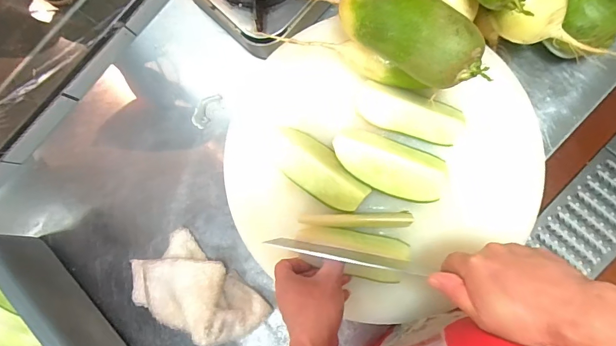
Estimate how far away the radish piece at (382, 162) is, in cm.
49.6
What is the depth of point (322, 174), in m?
0.492
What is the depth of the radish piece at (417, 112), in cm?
50.7
